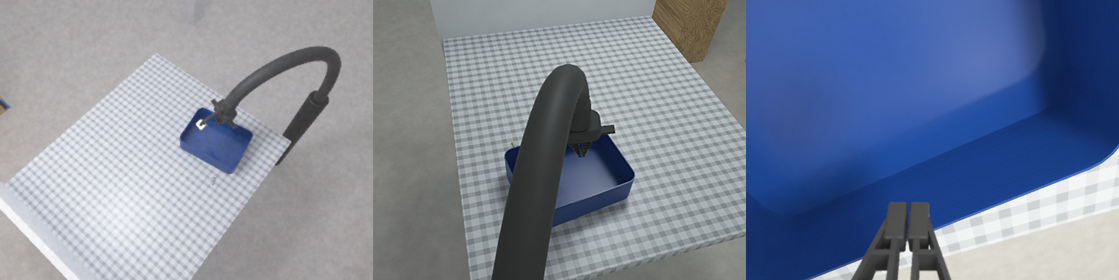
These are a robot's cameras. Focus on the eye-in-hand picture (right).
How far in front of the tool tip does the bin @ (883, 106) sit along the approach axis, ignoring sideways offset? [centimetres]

About 11.2 centimetres.

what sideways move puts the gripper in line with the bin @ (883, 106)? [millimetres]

Estimate: 26 millimetres left.

